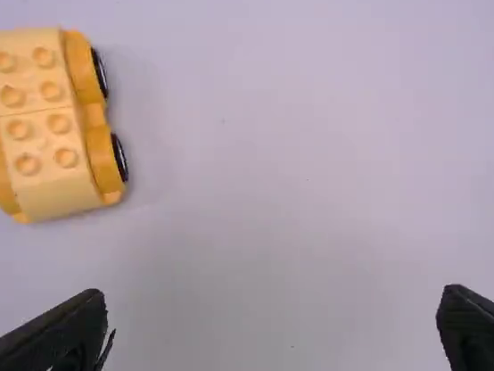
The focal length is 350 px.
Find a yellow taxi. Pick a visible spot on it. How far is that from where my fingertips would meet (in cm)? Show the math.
Where the fingertips would meet: at (274, 307), depth ≈ 9.5 cm
Yellow taxi: at (48, 131), depth ≈ 15.7 cm
Ahead = object depth - fingertip depth = 15.7 - 9.5 = 6.2 cm
Right of the fingertips ≈ -10.2 cm
Down from the fingertips ≈ -5.6 cm
Total distance = √(ahead² + right² + down²) = √(6.2² + (-10.2)² + (-5.6)²) = 13.2 cm
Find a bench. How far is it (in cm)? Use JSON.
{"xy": [280, 202], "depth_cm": 22.7}
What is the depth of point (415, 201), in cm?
25.6
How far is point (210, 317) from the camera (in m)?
0.207
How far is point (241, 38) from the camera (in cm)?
23.1
